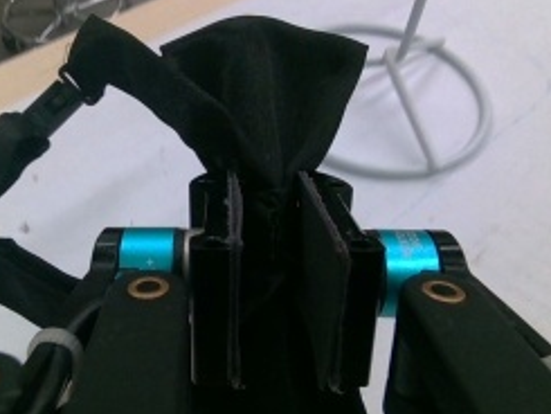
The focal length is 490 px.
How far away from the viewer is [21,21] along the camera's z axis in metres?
1.242

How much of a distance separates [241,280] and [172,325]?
0.025 m

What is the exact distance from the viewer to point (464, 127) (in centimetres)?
30.0

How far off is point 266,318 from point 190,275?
0.016 m

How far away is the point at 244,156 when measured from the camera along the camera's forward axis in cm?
8.5

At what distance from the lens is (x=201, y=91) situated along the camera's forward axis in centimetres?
8.6

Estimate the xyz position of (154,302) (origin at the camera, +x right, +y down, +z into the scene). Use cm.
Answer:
(-1.7, 1.3, 6.6)

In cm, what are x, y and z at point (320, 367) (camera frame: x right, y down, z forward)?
(0.7, 2.7, 8.5)

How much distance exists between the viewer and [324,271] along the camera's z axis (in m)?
0.080

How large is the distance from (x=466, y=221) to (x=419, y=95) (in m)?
0.095

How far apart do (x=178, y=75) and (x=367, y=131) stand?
0.717 feet

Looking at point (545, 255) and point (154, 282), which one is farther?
point (545, 255)

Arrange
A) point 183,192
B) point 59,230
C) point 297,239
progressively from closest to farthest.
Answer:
point 297,239 → point 59,230 → point 183,192

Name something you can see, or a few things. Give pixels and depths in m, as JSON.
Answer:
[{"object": "black fabric strap", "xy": [259, 77], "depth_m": 0.087}]

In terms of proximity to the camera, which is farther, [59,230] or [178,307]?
[59,230]

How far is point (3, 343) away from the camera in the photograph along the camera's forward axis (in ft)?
0.659

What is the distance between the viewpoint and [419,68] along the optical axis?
33.0 cm

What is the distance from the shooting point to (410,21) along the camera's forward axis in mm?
267
